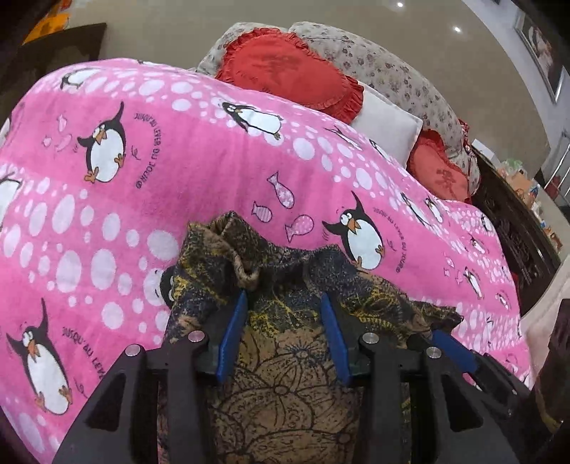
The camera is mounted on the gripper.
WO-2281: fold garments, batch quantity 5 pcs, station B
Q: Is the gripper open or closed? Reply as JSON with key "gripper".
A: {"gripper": "open"}
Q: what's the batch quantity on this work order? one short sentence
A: The batch quantity is 5 pcs.
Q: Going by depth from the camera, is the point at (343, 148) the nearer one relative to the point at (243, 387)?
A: no
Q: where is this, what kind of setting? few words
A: On a bed in a bedroom
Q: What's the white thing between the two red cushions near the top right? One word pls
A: Pillow
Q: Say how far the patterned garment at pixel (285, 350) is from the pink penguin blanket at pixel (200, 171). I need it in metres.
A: 0.106 m
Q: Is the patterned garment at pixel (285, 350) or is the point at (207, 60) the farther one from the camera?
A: the point at (207, 60)
